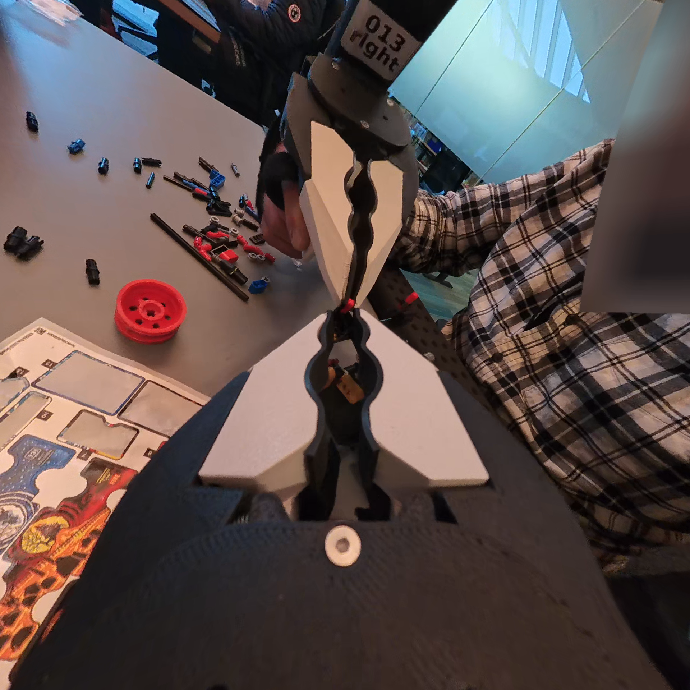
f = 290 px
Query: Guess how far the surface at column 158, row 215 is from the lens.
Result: 9.0 in
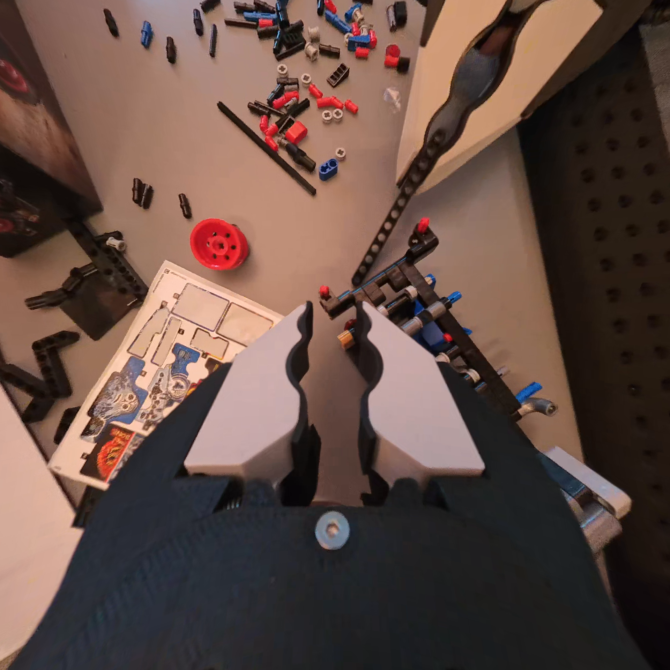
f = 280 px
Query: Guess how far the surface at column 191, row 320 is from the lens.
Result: 7.5 in
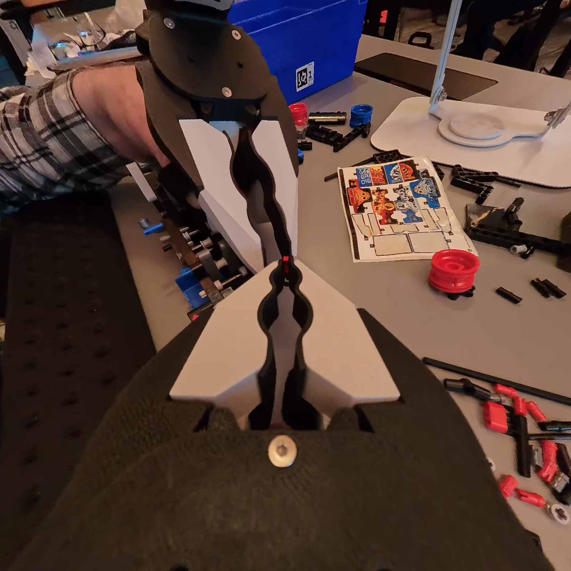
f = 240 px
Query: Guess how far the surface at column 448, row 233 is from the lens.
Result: 8.9 in
